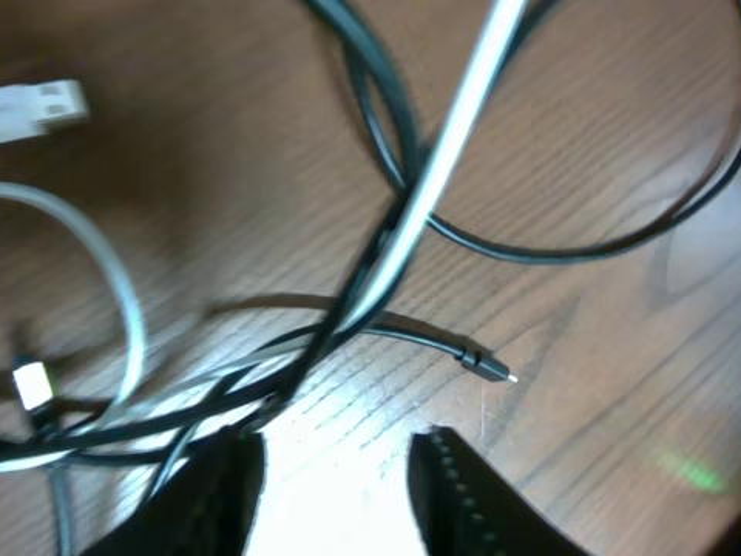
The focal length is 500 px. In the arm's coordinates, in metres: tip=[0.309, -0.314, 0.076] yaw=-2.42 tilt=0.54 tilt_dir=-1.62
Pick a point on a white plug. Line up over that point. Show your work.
White plug: pixel (16, 110)
Where the gripper would land: (240, 359)
Offset right in the picture ≈ -0.063 m
Offset up in the picture ≈ 0.077 m
Picture right, in the arm's axes = (cos(yaw), sin(yaw)) = (cos(-2.42), sin(-2.42)) = (-0.751, -0.661)
Picture up, in the arm's axes = (-sin(yaw), cos(yaw)) = (0.661, -0.751)
Move = offset right × picture right + offset up × picture up = -0.063 × (-0.751, -0.661) + 0.077 × (0.661, -0.751) = (0.098, -0.016) m
New position = tip + move = (0.309, -0.314) + (0.098, -0.016) = (0.407, -0.330) m
Length of the move = √(0.098² + (-0.016)²) = 0.099 m
Lined up to begin with (within 0.02 m)? 0.099 ≥ 0.02, so no
